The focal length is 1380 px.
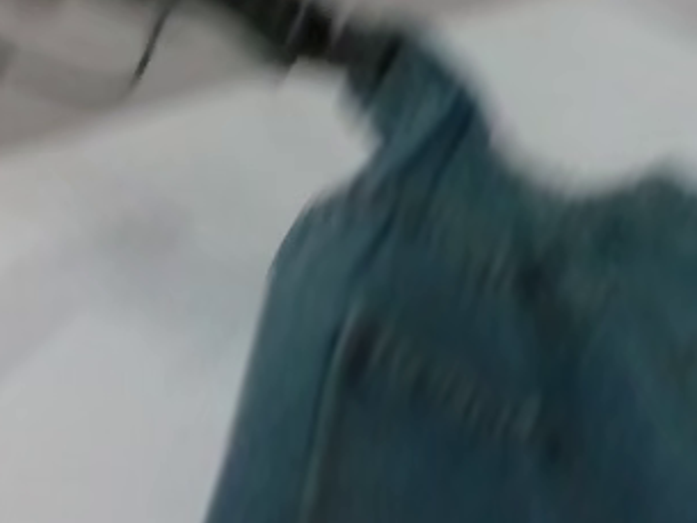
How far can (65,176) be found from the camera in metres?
0.815

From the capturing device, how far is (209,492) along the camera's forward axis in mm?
525

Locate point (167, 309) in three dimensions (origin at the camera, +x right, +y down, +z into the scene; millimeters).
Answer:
(-83, 22, 652)

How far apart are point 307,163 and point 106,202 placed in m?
0.111

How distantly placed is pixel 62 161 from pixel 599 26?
0.334m

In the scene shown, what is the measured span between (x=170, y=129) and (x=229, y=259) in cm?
18.8

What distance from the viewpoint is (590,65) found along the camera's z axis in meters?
0.800

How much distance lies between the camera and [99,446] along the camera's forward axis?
566 mm

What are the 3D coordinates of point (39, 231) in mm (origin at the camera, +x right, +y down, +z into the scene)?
(-162, -16, 756)

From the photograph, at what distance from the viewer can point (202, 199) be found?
75.0 centimetres

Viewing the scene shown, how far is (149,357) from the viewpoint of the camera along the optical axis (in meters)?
0.618

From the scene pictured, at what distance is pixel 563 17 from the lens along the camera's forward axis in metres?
0.875

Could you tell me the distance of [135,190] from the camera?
778 mm

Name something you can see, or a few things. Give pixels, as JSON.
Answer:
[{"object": "shorts", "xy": [661, 494]}]
